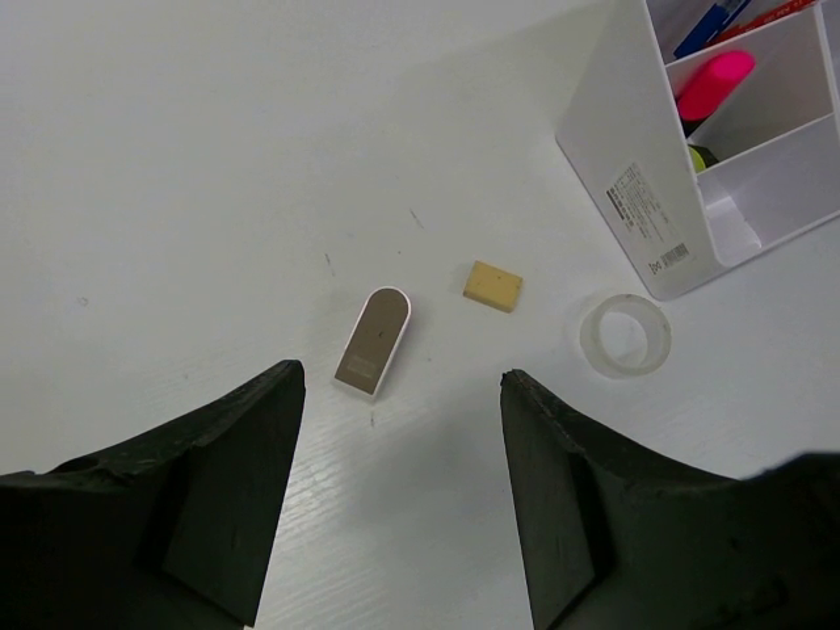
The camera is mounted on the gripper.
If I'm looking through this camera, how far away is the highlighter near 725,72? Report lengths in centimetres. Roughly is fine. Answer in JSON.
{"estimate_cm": 26}

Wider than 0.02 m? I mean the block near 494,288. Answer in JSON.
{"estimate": true}

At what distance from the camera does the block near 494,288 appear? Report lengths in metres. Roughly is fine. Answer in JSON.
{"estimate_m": 0.32}

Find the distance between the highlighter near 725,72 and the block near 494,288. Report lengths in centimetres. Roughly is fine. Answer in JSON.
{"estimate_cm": 16}

